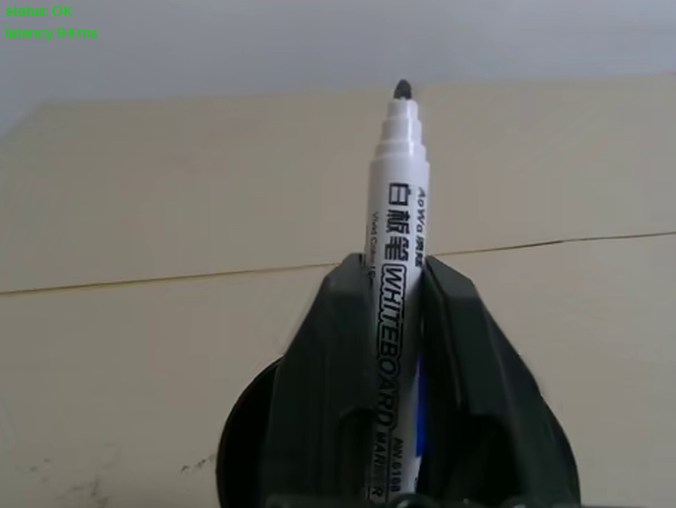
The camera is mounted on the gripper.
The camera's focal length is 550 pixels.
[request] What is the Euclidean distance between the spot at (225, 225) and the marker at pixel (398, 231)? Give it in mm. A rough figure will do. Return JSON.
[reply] {"answer_mm": 370}
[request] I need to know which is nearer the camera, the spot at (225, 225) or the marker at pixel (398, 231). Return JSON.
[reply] {"answer": "marker at pixel (398, 231)"}
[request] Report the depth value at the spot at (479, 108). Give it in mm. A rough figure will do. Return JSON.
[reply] {"answer_mm": 750}
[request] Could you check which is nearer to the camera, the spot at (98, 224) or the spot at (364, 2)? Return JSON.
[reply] {"answer": "spot at (98, 224)"}
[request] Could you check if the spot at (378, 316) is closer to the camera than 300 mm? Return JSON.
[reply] {"answer": true}
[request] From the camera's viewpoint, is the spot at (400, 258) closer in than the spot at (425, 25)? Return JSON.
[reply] {"answer": true}
